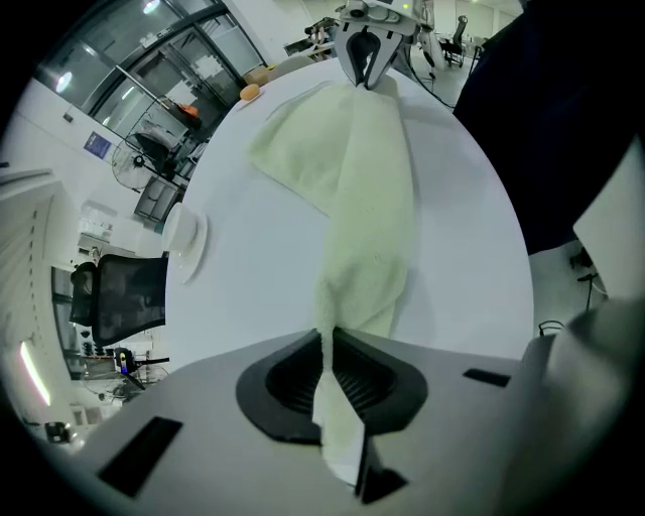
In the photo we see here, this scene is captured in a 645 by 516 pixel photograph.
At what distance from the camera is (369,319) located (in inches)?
4.78

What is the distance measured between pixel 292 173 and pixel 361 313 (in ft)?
0.666

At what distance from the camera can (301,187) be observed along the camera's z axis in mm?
193

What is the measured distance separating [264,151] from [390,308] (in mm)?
320

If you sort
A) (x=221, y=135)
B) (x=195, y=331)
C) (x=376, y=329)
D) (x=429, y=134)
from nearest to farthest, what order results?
(x=376, y=329) < (x=429, y=134) < (x=195, y=331) < (x=221, y=135)

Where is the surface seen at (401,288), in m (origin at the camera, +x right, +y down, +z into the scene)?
(0.069, 0.028, 0.124)

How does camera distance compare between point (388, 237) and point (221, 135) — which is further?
point (221, 135)

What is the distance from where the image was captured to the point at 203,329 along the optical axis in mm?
199

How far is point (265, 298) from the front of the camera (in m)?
0.173

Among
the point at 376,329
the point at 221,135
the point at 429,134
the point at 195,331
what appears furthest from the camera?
the point at 221,135

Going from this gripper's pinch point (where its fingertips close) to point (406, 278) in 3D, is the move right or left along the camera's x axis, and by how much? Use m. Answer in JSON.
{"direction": "right", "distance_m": 0.069}

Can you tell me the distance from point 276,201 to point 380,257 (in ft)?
0.527

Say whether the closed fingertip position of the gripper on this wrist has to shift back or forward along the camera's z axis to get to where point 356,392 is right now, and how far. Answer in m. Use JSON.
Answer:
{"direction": "back", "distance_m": 0.038}

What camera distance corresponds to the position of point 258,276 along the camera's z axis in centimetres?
18.4

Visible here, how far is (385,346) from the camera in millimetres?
72

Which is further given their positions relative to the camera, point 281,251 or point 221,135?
point 221,135

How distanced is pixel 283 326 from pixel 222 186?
0.304 m

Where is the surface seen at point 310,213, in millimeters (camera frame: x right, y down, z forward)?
(-15, -54, 181)

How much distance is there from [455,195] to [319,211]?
6.16 inches

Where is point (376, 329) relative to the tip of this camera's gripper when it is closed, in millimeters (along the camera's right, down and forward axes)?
(39, 10, 12)

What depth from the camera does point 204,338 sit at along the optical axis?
0.638 feet

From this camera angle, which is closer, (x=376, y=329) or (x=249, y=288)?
(x=376, y=329)

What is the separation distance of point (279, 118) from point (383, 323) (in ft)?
1.298

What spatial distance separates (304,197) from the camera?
189mm

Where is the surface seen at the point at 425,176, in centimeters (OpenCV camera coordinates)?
(11.9, -9.3, 14.4)

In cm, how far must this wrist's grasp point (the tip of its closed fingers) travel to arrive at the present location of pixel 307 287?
5.9

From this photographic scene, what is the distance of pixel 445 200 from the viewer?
131 mm
